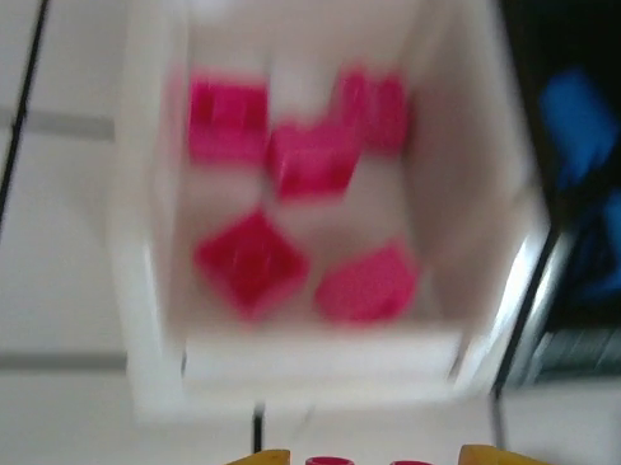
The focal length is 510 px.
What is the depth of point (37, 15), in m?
0.223
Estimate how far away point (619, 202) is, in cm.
20.3
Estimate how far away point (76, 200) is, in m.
0.200
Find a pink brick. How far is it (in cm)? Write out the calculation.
Location: (370, 289)
Opposite edges: (322, 312), (416, 270)
Size in the image = √((416 - 322)² + (312 - 270)²) = 103 px
Real size ≈ 3.9 cm
Distance from the camera = focal length · real size / size in the image = 510 · 3.9 / 103 = 19.3 cm
